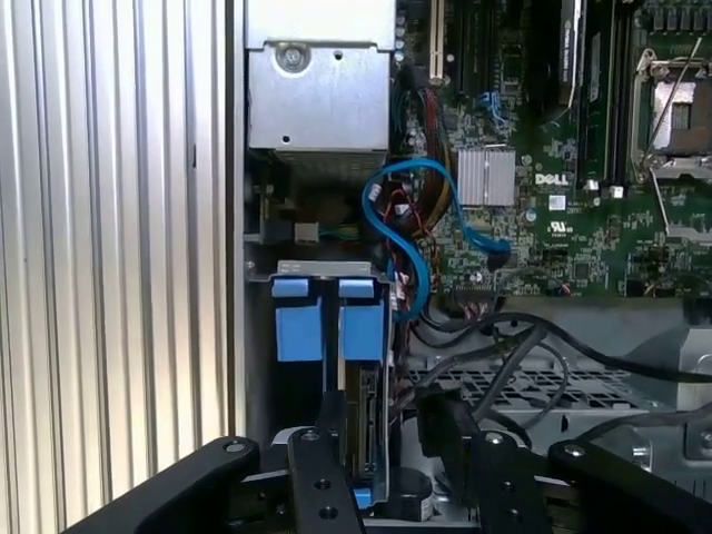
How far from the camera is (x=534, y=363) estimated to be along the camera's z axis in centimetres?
36.5

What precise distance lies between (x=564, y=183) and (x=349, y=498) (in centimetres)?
32.6

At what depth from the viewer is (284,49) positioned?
0.627 ft

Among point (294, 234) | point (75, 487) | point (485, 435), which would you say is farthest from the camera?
point (75, 487)

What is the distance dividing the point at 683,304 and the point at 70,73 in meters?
0.531

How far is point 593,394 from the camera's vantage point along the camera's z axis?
0.304m

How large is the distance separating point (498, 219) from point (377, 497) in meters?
0.223

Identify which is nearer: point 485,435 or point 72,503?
point 485,435

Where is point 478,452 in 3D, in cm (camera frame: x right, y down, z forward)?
(3.1, 4.5, 11.0)

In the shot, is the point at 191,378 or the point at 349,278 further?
the point at 191,378

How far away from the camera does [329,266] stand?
0.690 ft

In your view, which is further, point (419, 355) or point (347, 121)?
point (419, 355)

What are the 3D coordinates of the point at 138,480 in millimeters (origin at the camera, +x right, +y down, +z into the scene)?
(-182, 174, 365)

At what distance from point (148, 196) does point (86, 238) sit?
0.060 m

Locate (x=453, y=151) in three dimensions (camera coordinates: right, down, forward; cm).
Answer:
(7.5, -9.2, 33.6)

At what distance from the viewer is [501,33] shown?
33.2cm

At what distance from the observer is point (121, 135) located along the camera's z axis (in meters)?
0.347

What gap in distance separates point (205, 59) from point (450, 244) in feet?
0.798

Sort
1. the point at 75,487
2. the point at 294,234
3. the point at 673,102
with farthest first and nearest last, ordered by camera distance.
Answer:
the point at 75,487 → the point at 673,102 → the point at 294,234

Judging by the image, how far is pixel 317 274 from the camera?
208 mm

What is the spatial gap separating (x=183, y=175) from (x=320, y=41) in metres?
0.204

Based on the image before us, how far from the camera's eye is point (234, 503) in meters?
0.106

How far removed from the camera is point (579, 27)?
267mm
